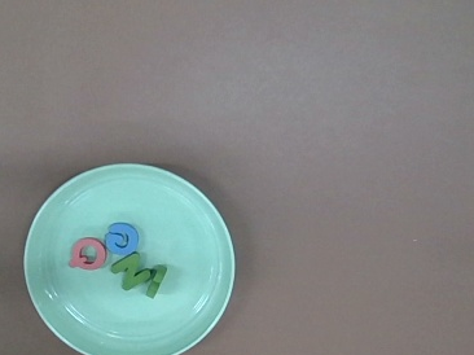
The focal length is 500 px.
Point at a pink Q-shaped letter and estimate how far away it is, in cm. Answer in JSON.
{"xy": [79, 261], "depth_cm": 48.7}
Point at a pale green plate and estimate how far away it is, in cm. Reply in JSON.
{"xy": [117, 325], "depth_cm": 50.6}
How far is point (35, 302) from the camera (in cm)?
47.8
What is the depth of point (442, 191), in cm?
50.1
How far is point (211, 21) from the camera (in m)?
0.459
